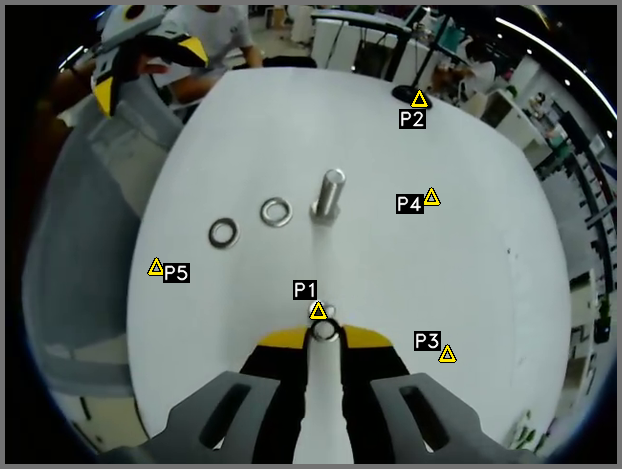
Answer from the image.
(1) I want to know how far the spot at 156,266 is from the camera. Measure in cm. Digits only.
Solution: 17.7
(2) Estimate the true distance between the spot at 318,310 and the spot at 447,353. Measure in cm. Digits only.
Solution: 17.1
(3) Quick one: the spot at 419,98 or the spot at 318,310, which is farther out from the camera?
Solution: spot at 419,98
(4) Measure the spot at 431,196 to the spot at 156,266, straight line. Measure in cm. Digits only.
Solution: 37.1
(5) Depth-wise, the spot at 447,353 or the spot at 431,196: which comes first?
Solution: spot at 447,353
